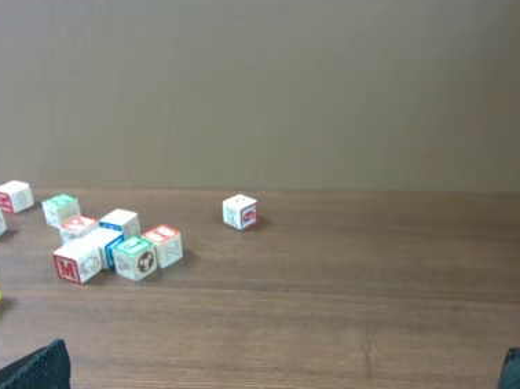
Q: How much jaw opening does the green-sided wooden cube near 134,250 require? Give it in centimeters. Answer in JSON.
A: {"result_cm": 3.8}
